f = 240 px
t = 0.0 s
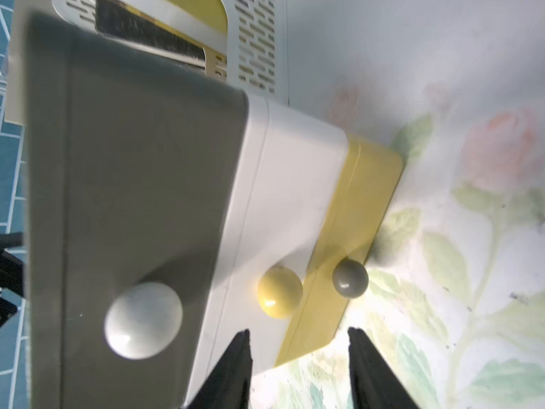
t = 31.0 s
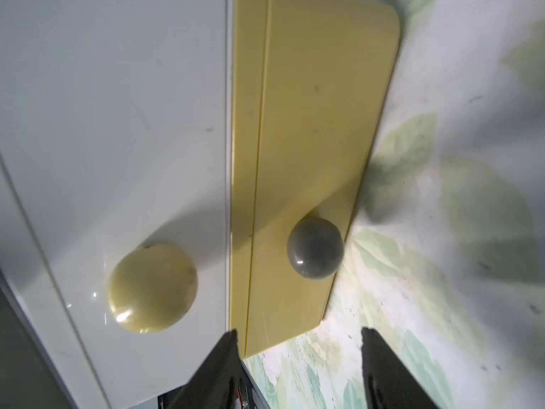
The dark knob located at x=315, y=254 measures 1 inch across.
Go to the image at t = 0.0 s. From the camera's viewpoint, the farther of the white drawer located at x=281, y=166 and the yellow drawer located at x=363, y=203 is the yellow drawer.
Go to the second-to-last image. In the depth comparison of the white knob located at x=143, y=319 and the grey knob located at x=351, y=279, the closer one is the white knob.
